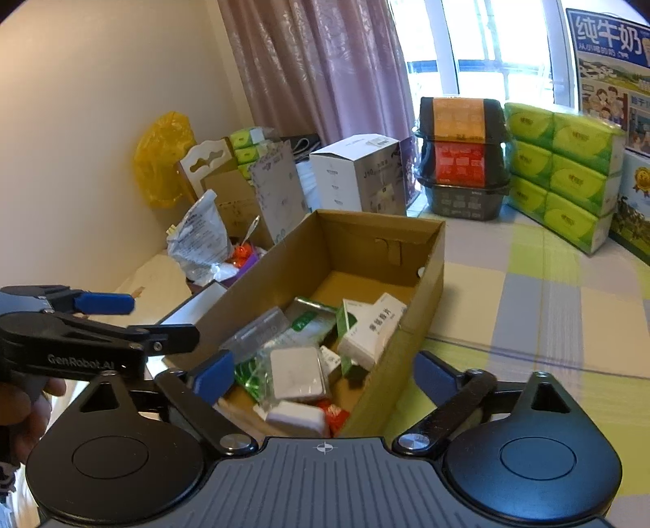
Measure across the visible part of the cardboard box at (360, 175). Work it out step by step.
True span ≈ 18.1 cm
Edge pixels: (315, 178), (403, 173)
Span in pixels = √((403 − 315)² + (178 − 173)²) = 88 px
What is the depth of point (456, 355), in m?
0.370
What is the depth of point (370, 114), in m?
1.457
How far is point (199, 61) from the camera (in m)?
1.439
